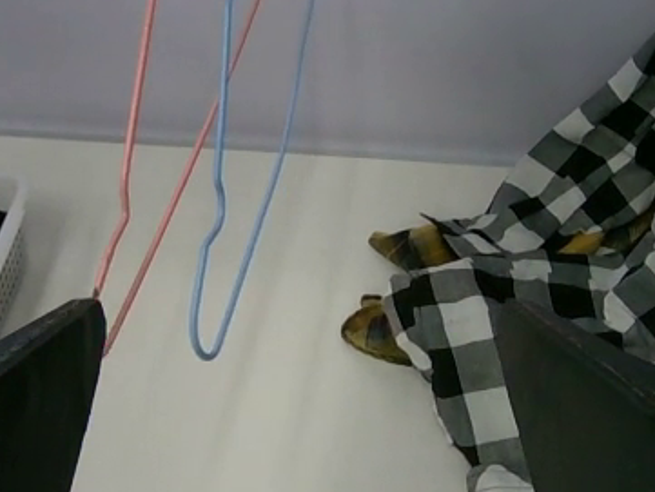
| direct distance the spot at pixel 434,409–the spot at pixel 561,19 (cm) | 39.1 |
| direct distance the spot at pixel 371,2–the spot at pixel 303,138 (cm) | 21.4 |
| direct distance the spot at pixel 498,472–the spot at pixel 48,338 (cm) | 49.4 |
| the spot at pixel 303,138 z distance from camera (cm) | 87.9 |
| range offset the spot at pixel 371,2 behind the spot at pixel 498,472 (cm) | 16.0 |
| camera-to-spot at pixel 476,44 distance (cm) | 72.8 |
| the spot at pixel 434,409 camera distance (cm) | 63.1 |
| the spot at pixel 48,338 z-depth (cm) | 12.1 |
